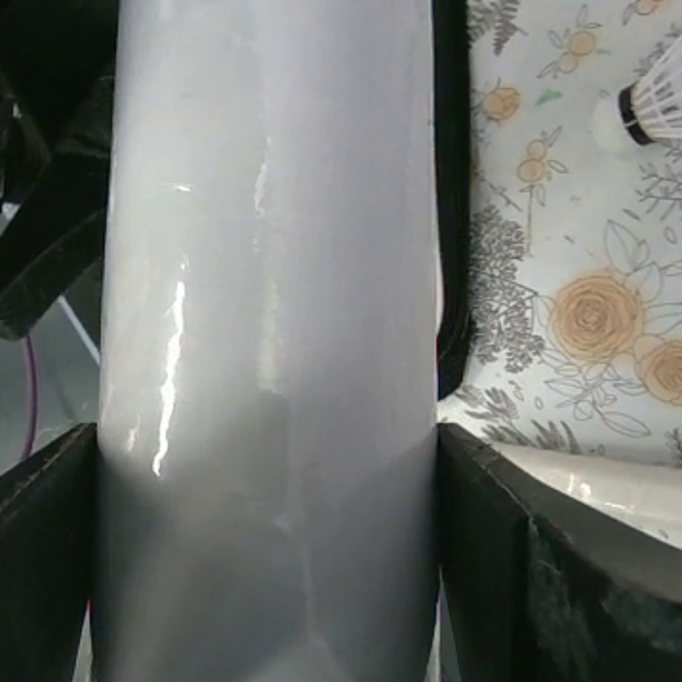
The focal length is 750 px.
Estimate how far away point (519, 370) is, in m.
0.359
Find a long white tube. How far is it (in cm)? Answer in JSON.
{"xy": [261, 629], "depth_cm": 11.1}
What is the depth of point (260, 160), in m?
0.120
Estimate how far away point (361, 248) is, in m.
0.121
